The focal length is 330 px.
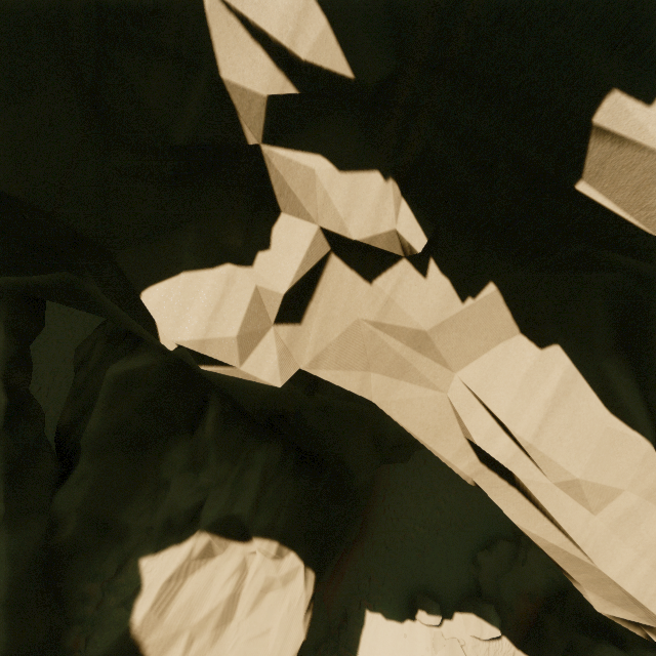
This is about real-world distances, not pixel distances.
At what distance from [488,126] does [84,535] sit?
1221 cm

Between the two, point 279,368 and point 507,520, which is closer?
point 279,368

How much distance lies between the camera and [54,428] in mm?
23297

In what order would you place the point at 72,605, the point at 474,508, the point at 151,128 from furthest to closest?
1. the point at 474,508
2. the point at 72,605
3. the point at 151,128

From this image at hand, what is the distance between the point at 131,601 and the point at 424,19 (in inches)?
516

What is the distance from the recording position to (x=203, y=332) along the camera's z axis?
4090mm

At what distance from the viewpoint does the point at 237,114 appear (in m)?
3.46

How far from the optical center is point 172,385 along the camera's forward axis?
375 inches

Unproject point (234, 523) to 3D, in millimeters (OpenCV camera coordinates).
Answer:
(-2826, 5883, 9883)

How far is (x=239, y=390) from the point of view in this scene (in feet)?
30.5

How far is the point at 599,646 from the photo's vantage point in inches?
484

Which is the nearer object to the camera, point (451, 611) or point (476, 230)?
point (476, 230)

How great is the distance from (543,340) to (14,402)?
11315 millimetres

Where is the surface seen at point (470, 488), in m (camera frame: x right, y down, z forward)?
(8.64, 9.69, 19.81)

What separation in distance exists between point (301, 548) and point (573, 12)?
1368 centimetres

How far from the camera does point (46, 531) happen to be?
823 cm

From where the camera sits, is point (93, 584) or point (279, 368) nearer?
point (279, 368)

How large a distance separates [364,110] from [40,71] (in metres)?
3.70

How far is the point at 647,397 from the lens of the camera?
15.2ft

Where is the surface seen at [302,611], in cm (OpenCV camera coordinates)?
(-85, 963, 1115)

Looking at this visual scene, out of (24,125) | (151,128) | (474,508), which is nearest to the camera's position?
(151,128)

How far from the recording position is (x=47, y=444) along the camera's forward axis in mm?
8766

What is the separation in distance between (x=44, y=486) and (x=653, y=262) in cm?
1261
